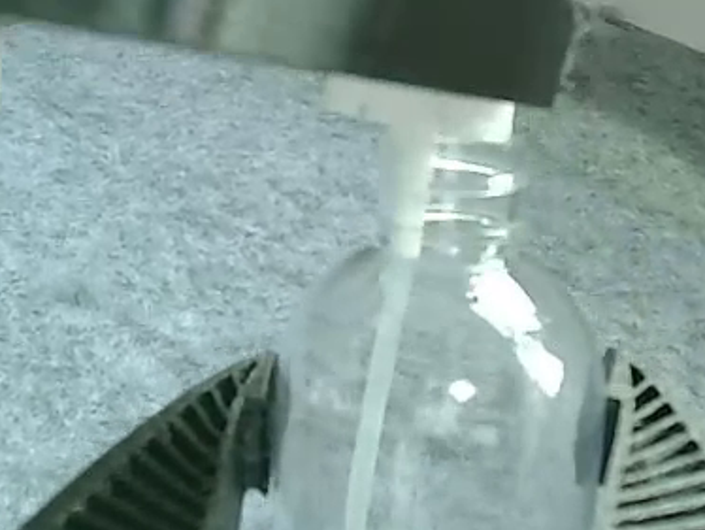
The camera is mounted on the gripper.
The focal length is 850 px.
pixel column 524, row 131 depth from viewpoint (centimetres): 38.6
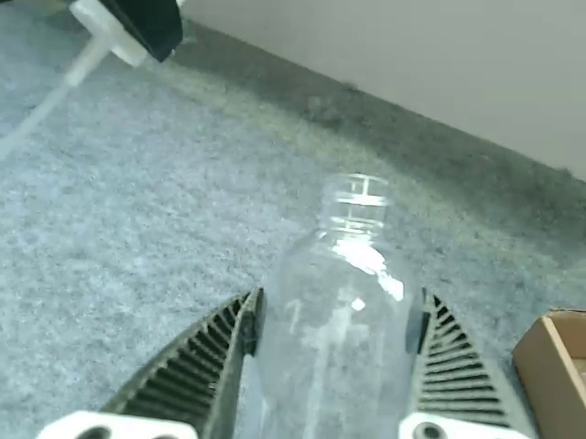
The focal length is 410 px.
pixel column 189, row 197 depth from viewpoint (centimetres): 32.0
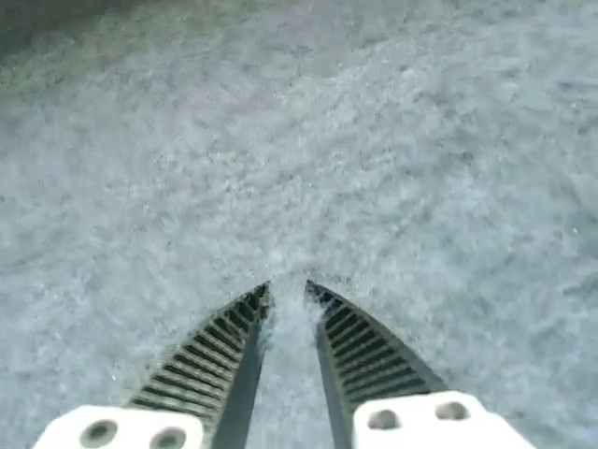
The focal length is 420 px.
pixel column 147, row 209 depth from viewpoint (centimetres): 21.9
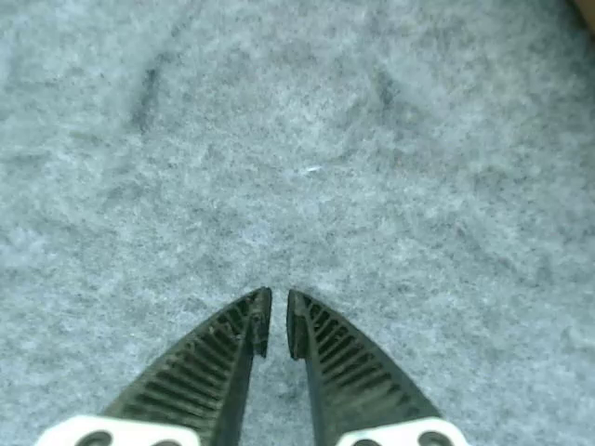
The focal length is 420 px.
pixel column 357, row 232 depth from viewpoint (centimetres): 13.8
